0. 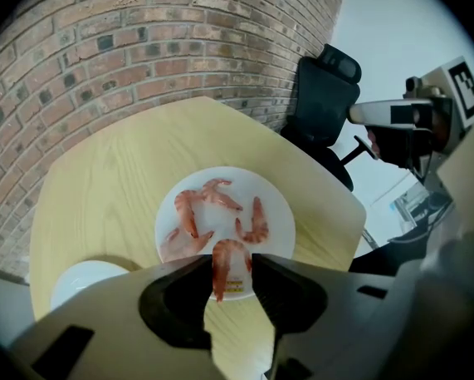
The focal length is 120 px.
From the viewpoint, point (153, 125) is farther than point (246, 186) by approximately 9.3 centimetres.
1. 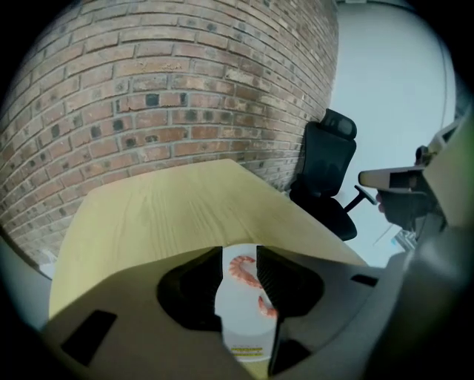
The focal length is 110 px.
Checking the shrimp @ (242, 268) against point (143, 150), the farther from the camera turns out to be point (143, 150).
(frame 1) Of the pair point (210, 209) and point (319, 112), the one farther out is point (319, 112).
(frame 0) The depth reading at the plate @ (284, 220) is 13.8 centimetres.
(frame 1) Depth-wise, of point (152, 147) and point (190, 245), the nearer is point (190, 245).
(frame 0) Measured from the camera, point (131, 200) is 13.8 centimetres away.
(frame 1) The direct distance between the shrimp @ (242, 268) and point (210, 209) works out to 13.8 centimetres.
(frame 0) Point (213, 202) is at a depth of 14.5 centimetres.
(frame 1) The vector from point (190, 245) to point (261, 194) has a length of 21.0 centimetres.
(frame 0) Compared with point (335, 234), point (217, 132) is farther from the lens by 10.6 centimetres.
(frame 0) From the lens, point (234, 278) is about 10.2 centimetres away.
